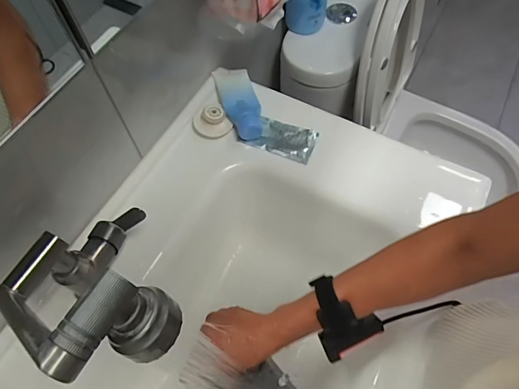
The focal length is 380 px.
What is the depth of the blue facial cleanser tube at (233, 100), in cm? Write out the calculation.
Endpoints: (224, 69), (253, 140)
Physical span: about 12.2 cm
Span in the image = sqrt((253 - 224)^2 + (140 - 69)^2) = 77 px
Depth = focal length * physical span / span in the image = 380 * 12.2 / 77 = 60.2 cm
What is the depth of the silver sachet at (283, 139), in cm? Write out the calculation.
Endpoints: (238, 137), (307, 162)
Physical span: about 11.2 cm
Span in the image = sqrt((307 - 238)^2 + (162 - 137)^2) = 73 px
Depth = focal length * physical span / span in the image = 380 * 11.2 / 73 = 58.3 cm
